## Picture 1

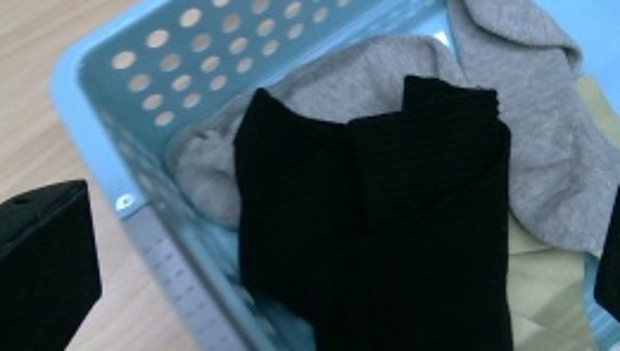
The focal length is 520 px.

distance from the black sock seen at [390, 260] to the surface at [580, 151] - 107 millimeters
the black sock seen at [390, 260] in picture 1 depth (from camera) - 179 millimeters
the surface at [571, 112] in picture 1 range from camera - 229 millimeters
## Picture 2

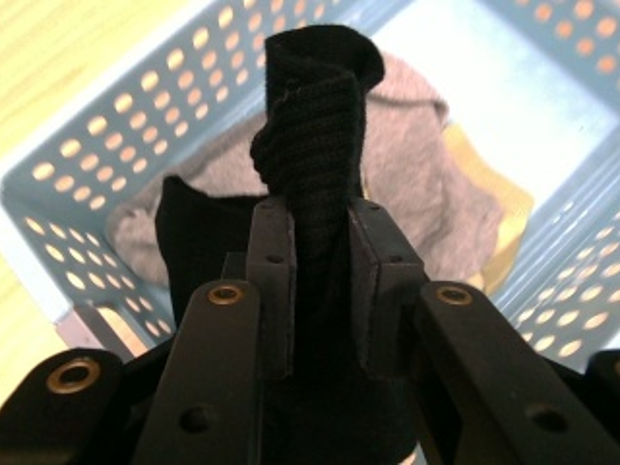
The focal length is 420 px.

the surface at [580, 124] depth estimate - 254 millimeters
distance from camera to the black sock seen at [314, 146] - 106 millimeters
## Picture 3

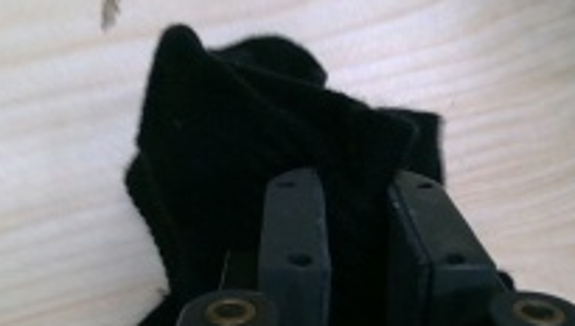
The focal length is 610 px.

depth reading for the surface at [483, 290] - 77 millimeters
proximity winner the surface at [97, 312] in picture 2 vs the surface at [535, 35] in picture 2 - The surface at [97, 312] in picture 2
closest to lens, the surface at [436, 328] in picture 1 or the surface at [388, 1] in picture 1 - The surface at [436, 328] in picture 1
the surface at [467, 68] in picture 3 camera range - 216 millimeters
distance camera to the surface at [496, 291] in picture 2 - 232 millimeters
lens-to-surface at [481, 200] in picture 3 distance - 204 millimeters
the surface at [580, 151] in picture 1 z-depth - 222 millimeters
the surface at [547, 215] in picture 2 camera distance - 244 millimeters
